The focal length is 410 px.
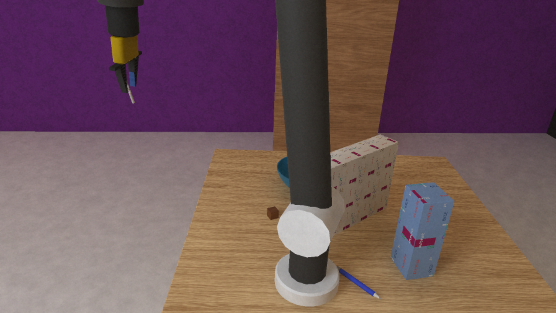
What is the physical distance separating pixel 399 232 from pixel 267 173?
1.651 ft

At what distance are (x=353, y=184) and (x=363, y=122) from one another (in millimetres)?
1657

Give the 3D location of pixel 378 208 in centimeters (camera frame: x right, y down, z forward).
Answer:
(27.3, 14.1, 110.8)

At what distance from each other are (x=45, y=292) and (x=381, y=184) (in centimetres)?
163.7

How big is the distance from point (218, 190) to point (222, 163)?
17.1 centimetres

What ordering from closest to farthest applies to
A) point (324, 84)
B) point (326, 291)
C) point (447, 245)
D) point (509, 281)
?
point (324, 84) → point (326, 291) → point (509, 281) → point (447, 245)

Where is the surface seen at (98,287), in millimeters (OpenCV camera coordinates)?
(-835, 610, 1891)

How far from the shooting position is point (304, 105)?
65.8 centimetres

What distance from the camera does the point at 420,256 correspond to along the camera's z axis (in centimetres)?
86.1

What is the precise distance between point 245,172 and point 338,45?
135.5 centimetres

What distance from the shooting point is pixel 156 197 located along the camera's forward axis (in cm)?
258.6

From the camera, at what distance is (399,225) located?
899 millimetres

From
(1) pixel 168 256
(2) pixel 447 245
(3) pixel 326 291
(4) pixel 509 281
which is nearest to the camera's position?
(3) pixel 326 291

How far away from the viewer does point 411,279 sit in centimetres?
88.8

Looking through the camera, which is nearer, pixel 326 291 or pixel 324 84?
pixel 324 84

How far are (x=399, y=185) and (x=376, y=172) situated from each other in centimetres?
25.6

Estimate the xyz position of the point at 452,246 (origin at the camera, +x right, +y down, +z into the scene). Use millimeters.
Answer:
(428, 220, 997)

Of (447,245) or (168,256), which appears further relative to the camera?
(168,256)

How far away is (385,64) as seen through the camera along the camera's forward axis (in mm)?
2408

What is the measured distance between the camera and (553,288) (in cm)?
200.0

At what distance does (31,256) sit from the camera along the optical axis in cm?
205.9

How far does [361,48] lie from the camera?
2368 millimetres
